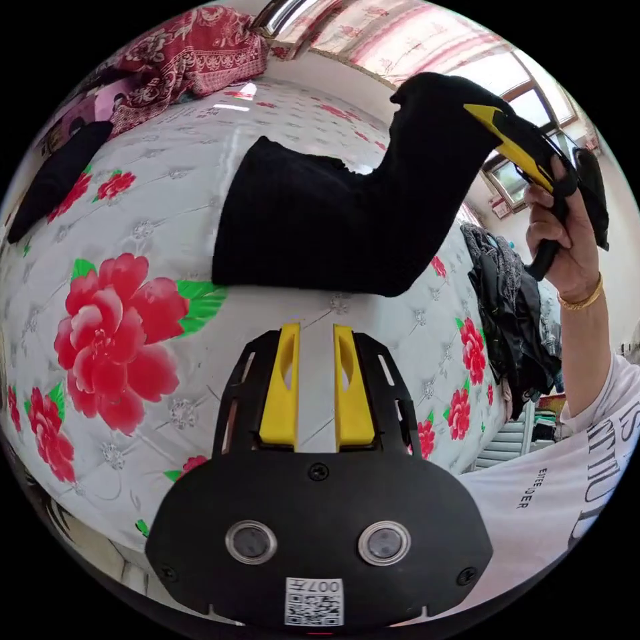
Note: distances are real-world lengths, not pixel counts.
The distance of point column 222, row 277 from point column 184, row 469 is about 8.6 inches.
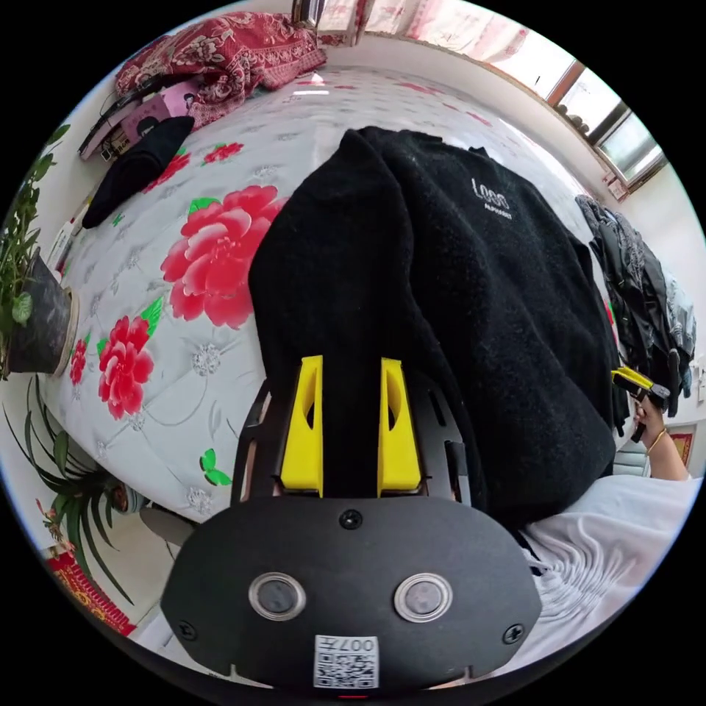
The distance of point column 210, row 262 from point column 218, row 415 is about 6.7 inches.
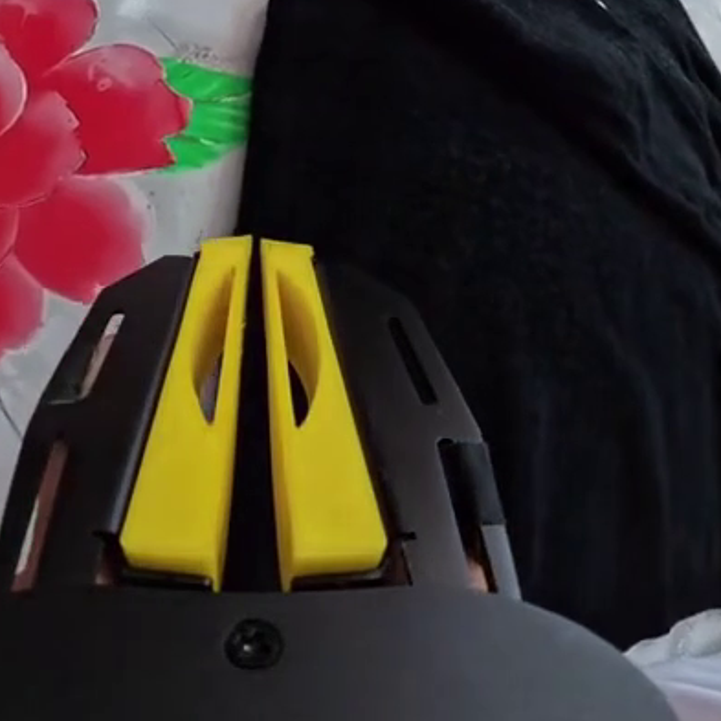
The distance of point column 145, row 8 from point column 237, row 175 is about 4.4 inches.
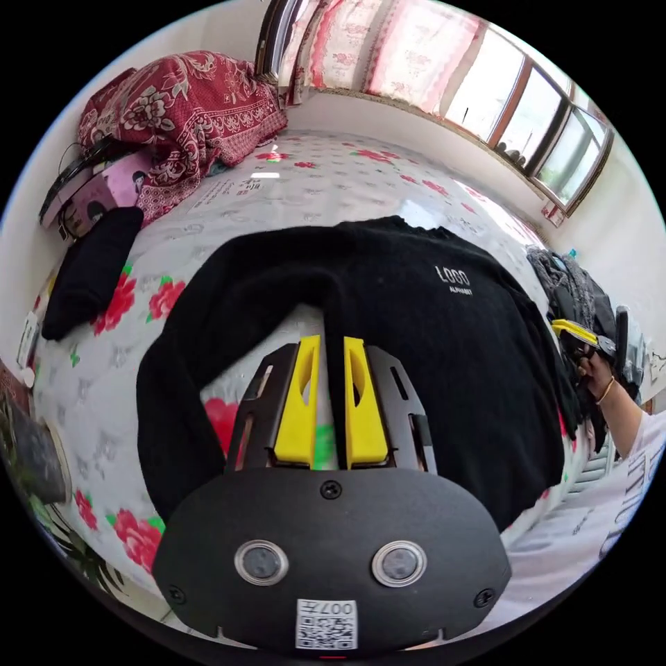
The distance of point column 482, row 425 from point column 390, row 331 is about 8.1 inches.
